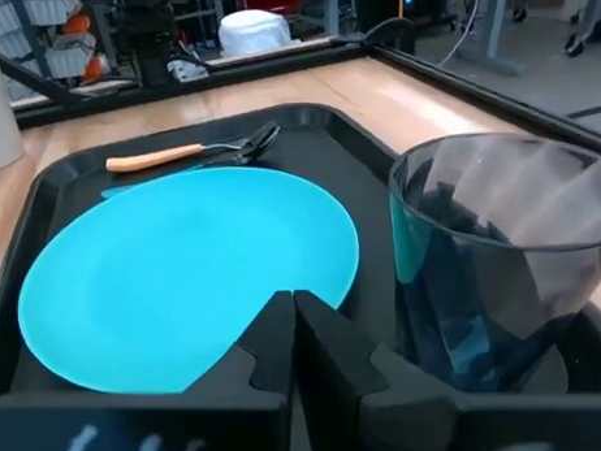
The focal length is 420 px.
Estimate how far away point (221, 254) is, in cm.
28.2
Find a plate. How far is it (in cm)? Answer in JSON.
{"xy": [152, 280], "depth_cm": 26.7}
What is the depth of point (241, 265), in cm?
27.0
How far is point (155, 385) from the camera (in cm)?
20.1
